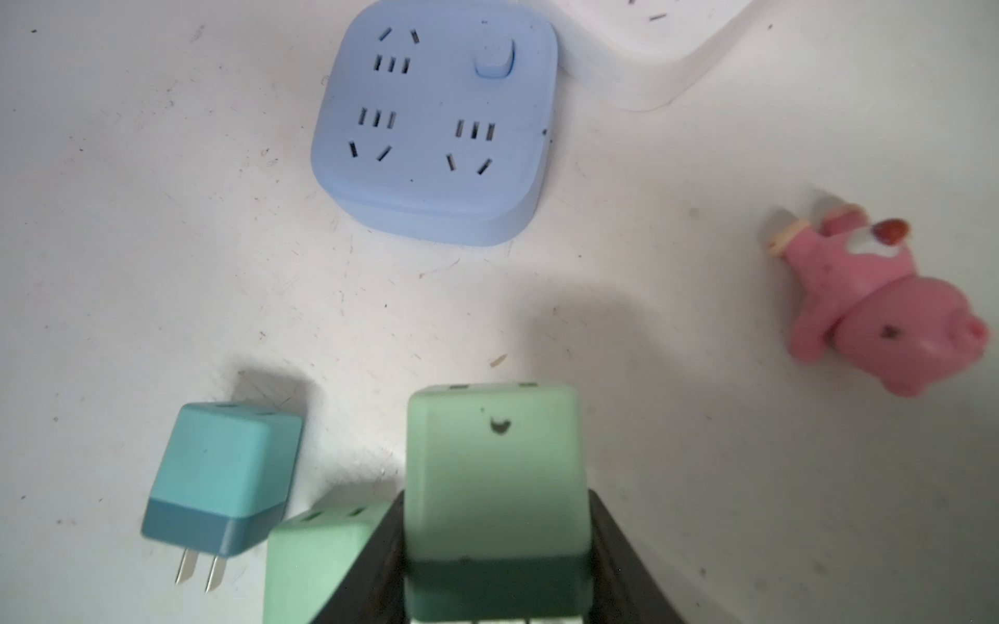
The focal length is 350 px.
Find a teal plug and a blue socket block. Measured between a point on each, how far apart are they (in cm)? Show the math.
Teal plug: at (223, 477), depth ≈ 12.7 cm
Blue socket block: at (432, 141), depth ≈ 14.1 cm
Offset across the image ≈ 14.1 cm
Depth offset = 14.1 - 12.7 = 1.4 cm
Distance = √(offset across the image² + depth offset²) = √(14.1² + 1.4²) = 14.2 cm
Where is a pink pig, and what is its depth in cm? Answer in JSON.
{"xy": [900, 323], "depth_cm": 11.4}
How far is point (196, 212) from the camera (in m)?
0.180
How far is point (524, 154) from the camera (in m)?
0.136
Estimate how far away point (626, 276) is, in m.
0.154
